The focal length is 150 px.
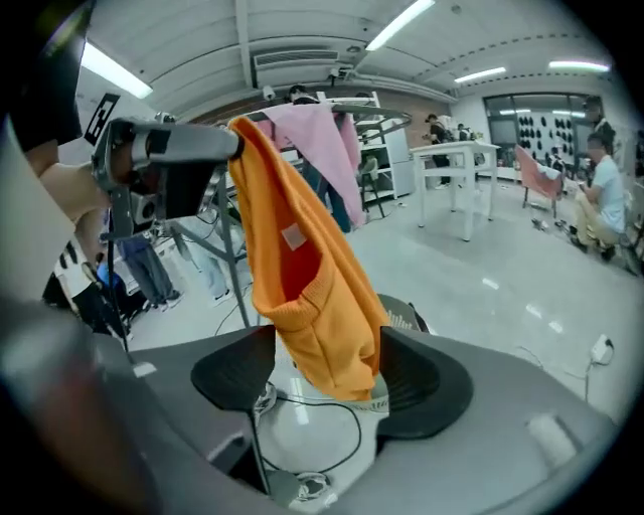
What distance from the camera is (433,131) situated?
7.144 feet

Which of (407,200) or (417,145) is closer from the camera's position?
(407,200)

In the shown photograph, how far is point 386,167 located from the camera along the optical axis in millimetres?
2400

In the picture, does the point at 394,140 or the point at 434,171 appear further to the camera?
the point at 394,140

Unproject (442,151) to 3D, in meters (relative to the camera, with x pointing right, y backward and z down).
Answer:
(0.927, -0.866, -0.806)

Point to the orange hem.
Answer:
(328, 347)

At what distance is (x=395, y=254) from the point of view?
1.154 meters

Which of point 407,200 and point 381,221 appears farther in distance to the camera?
point 407,200

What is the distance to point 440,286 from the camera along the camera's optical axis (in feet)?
2.463

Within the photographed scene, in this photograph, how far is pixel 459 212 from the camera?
1490mm

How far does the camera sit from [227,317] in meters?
1.025

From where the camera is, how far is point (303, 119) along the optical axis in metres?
0.314

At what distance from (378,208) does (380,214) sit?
337 millimetres

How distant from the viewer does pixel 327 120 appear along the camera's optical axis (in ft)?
1.077

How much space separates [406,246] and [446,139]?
3.002 meters

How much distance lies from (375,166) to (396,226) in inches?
32.57

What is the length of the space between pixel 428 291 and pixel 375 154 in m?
2.729

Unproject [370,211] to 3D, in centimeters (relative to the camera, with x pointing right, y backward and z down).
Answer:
(76.6, -235.0, -69.2)
